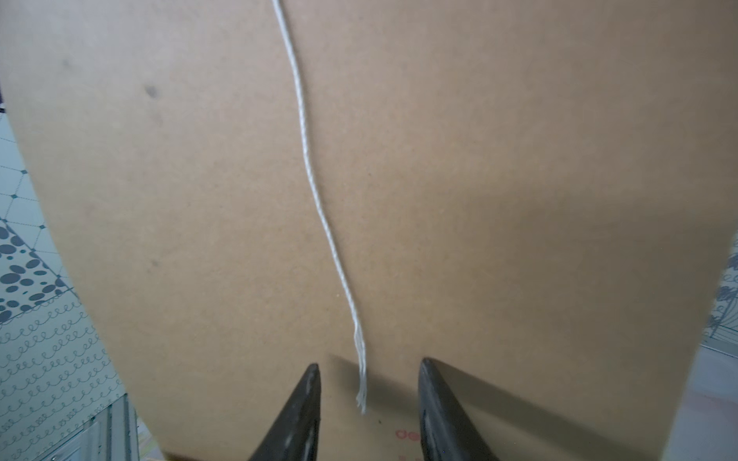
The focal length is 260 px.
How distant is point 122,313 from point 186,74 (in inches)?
4.56

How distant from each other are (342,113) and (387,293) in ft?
0.18

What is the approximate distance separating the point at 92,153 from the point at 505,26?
139 millimetres

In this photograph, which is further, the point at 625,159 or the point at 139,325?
the point at 139,325

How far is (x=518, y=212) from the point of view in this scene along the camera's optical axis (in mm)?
73

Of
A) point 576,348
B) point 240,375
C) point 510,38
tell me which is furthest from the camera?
point 240,375

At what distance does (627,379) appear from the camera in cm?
8.1

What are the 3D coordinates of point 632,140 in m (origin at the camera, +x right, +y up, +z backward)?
(0.062, 0.020, -0.062)

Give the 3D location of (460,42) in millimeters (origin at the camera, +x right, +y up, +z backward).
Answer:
(22, 43, -63)

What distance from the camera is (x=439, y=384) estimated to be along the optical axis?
8.1 cm

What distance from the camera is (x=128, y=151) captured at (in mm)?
90

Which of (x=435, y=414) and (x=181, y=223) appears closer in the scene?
(x=435, y=414)

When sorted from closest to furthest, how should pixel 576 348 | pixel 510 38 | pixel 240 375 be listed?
pixel 510 38 < pixel 576 348 < pixel 240 375

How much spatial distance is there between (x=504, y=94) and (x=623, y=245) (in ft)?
0.16

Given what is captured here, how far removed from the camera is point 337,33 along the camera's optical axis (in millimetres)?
67

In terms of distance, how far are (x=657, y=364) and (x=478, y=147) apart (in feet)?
0.26

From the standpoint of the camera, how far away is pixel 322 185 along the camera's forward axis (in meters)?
0.08

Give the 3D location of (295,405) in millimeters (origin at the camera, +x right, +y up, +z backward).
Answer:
(-21, -46, -74)

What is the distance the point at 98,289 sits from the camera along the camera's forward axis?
0.12 m

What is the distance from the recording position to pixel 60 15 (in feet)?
0.26

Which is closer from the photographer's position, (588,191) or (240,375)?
(588,191)

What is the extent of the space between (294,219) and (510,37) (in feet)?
0.25

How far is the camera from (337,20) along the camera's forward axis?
66mm
